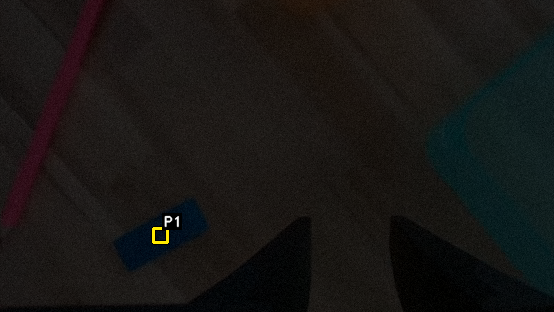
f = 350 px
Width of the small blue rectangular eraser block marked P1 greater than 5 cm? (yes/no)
No.
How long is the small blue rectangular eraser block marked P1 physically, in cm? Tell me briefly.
5.2 cm.
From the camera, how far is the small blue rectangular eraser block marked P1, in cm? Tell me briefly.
19.9 cm, roughly.
